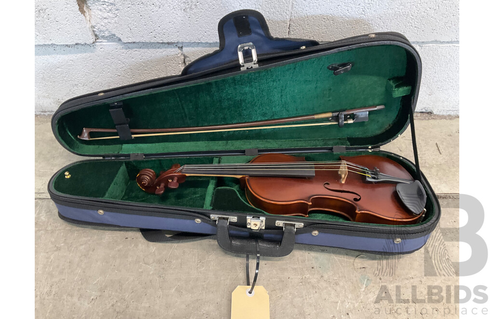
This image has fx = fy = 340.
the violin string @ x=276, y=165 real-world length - 0.359 meters
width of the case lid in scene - 0.276 meters
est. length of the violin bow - 0.622 meters
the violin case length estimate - 0.709 meters
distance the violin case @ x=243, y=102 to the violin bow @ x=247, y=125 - 0.049 meters
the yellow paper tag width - 0.066 meters
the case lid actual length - 0.723 meters
